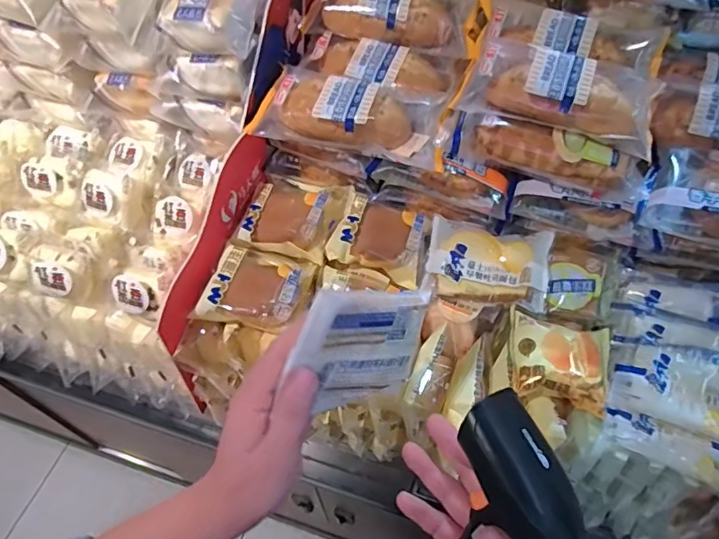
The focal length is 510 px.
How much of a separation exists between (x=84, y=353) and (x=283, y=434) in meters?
0.427

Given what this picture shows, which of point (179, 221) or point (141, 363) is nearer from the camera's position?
point (179, 221)

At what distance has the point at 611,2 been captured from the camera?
1.953 feet

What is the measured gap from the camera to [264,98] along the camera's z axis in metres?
0.603

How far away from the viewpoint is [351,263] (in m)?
0.595

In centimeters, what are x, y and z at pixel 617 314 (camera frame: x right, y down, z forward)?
(28.7, 5.0, 54.8)

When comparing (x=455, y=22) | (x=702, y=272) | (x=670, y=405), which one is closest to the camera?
(x=670, y=405)

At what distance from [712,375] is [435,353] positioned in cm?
27.2

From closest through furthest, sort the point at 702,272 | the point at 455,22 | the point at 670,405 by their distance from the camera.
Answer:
the point at 670,405, the point at 702,272, the point at 455,22

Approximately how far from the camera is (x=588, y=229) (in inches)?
22.38

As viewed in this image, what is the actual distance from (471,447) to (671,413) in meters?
0.283

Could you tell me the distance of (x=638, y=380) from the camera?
0.491m

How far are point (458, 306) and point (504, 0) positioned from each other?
0.401 metres

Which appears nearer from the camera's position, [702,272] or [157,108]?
[702,272]

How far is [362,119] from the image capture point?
543 mm

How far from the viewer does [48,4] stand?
601 mm

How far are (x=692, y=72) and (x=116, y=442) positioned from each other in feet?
5.195

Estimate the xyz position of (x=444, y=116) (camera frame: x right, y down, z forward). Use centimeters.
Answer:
(9.9, -17.6, 57.8)

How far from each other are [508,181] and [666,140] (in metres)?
0.186

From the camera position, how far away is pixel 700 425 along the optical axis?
46.7 cm

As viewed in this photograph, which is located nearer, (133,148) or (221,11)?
(221,11)

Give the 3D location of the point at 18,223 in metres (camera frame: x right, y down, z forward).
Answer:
(-0.408, -0.055, 0.630)

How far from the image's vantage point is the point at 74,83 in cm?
65.9
